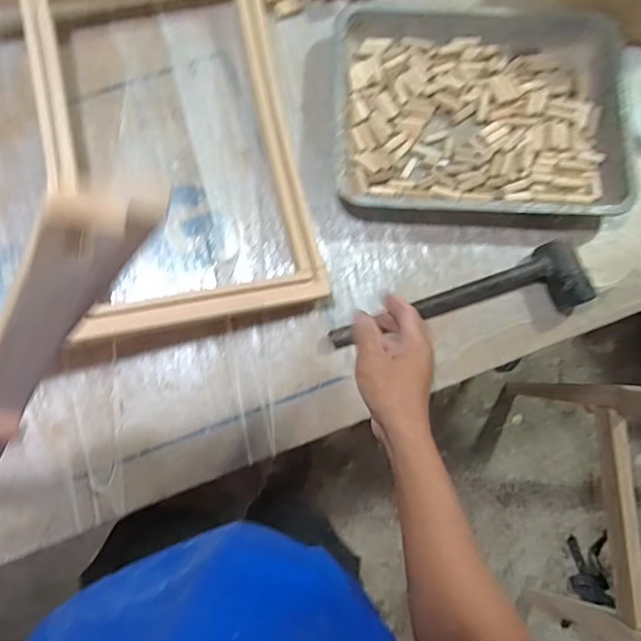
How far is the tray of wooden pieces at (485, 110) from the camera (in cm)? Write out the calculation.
Opposite edges: (334, 108), (626, 118)
Actual size parallel to the image plane ≈ 39.2 cm
Size in the image = sqrt((626 - 334)^2 + (118 - 108)^2) = 292 px
Focal length ≈ 500 px
Depth = focal length * actual size / size in the image = 500 * 39.2 / 292 = 67.1 cm
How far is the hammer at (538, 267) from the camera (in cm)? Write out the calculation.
Opposite edges: (334, 349), (576, 250)
Actual size parallel to the image plane ≈ 33.0 cm
Size in the image = sqrt((576 - 334)^2 + (349 - 250)^2) = 261 px
Depth = focal length * actual size / size in the image = 500 * 33.0 / 261 = 63.2 cm
